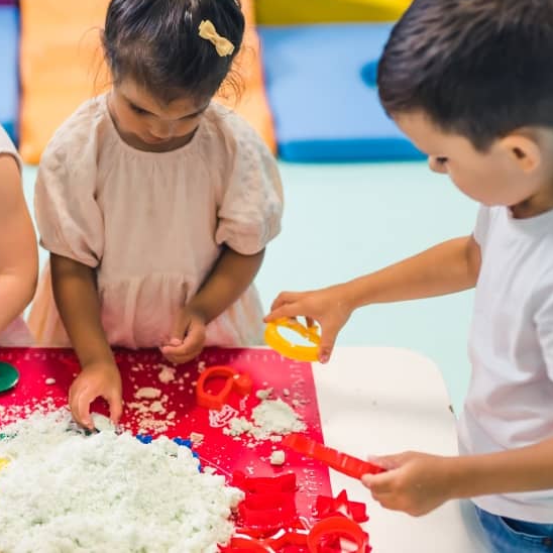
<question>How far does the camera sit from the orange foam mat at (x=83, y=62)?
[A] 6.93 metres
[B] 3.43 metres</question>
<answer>B</answer>
